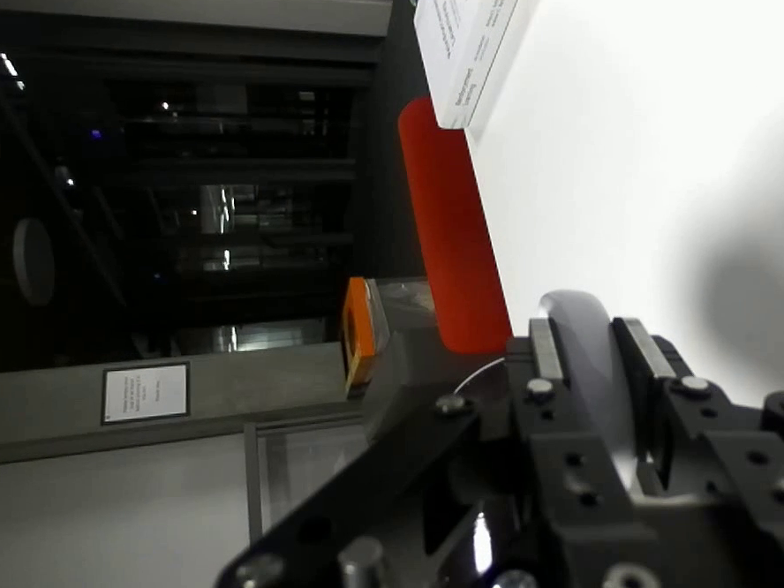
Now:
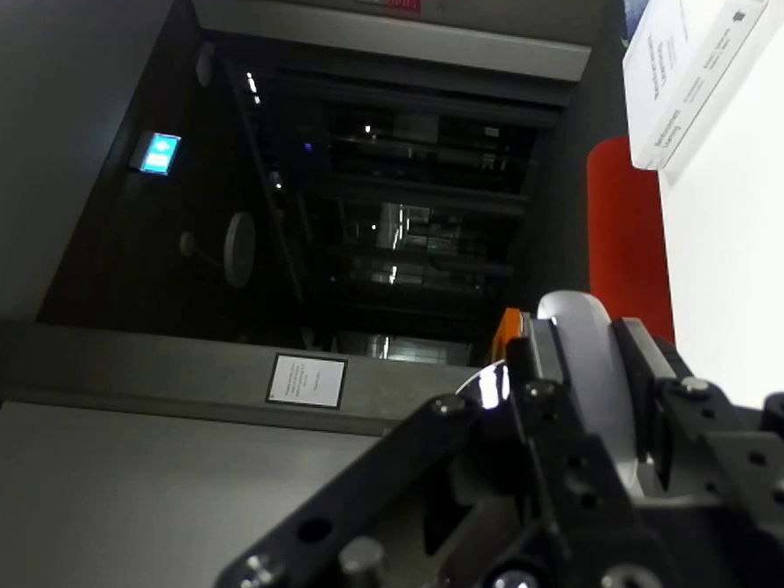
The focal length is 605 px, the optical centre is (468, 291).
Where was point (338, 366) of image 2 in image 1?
[180, 370]
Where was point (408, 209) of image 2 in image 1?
[230, 188]
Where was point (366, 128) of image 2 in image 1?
[164, 105]
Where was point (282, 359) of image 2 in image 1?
[111, 375]
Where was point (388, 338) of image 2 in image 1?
[233, 328]
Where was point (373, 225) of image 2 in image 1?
[194, 210]
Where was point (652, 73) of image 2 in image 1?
[441, 33]
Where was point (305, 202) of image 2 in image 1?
[105, 196]
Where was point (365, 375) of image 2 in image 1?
[213, 373]
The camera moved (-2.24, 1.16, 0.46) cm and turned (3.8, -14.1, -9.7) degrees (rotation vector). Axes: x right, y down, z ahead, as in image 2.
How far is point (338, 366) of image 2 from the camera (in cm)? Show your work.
In image 1: (180, 370)
Lens distortion: small
Without the rotation = (180, 370) rotated by (-3.8, 14.1, 9.7) degrees = (333, 369)
Disparity in x = 333 − 338 = -5 px, too small to triangulate
Depth by eye ≈ 263.1 cm
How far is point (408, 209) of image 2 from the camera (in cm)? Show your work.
In image 1: (230, 188)
Lens distortion: small
Without the rotation = (230, 188) rotated by (-3.8, 14.1, 9.7) degrees = (406, 210)
Disparity in x = 406 − 408 = -2 px, too small to triangulate
Depth by eye ≈ 598.6 cm
